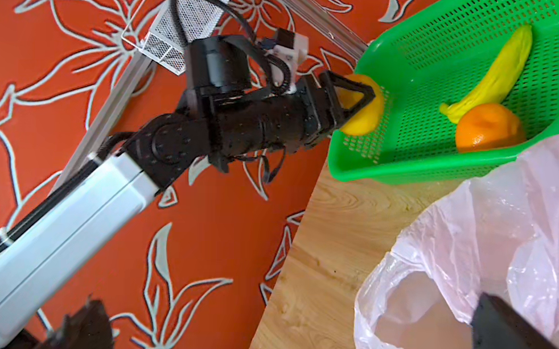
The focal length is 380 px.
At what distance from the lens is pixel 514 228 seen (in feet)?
0.761

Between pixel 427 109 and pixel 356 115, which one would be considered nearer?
pixel 356 115

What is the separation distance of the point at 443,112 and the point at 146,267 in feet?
1.881

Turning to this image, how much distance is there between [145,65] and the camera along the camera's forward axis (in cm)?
70.4

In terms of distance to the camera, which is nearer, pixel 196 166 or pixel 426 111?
pixel 426 111

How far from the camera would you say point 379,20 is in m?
0.784

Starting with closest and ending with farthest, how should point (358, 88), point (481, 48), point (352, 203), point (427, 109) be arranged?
point (358, 88) < point (481, 48) < point (427, 109) < point (352, 203)

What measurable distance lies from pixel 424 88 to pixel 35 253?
0.574m

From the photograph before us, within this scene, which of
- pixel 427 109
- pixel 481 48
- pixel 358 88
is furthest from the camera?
pixel 427 109

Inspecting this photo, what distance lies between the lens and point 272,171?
2.634 ft

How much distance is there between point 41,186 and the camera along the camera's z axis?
0.666m

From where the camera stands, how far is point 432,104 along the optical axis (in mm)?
600

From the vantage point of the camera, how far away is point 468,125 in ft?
1.408

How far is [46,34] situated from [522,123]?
74.7 centimetres

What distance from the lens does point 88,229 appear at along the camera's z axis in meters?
0.378

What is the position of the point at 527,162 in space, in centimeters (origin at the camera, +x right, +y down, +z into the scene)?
(14.4, -0.8, 21.8)

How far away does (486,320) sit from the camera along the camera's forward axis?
95 mm

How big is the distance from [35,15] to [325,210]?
0.612 m

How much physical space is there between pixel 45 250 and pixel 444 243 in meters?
0.336

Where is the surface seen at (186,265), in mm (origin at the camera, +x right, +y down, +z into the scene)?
(-173, 151, 776)

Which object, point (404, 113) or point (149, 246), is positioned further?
point (149, 246)

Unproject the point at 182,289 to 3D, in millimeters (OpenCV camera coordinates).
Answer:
(-180, 192, 774)

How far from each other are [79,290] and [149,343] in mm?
153
